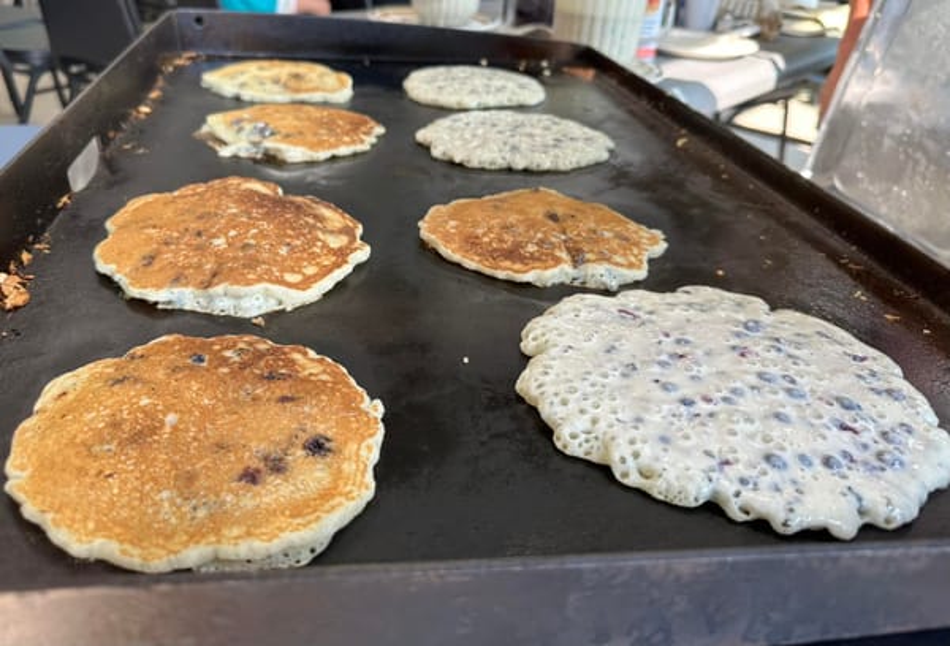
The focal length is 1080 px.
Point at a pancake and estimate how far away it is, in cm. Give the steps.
Location: (230, 247)
Edges: (97, 247), (366, 247)
Span in pixels = 366 - 97 = 269 px
Physical span ≈ 13.0 cm
Distance = focal length * physical span / span in pixels = 1080 * 13.0 / 269 = 52.2 cm
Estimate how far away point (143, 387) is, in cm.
44.6
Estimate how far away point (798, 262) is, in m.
0.546
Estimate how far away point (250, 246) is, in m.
0.523
